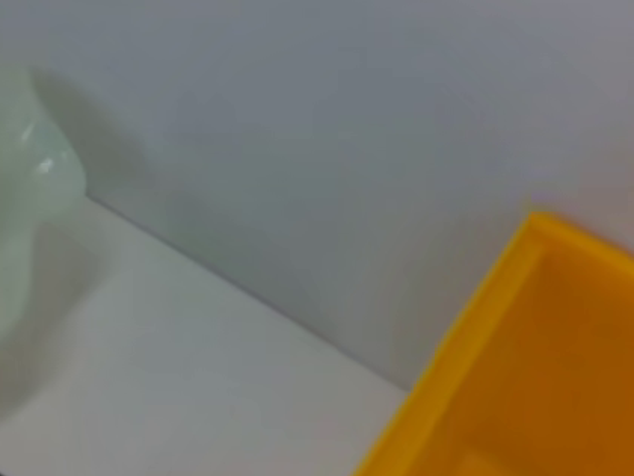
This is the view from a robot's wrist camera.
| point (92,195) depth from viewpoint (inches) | 16.9 |
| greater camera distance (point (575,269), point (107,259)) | point (107,259) |
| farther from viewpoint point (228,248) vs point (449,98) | point (228,248) |
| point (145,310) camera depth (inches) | 15.3 |
